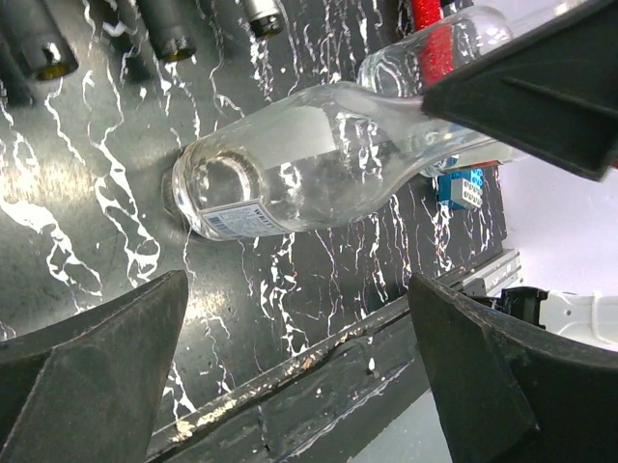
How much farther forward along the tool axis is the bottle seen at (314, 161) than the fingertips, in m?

0.081

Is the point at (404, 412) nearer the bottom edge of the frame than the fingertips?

yes

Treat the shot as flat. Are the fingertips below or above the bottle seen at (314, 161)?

below

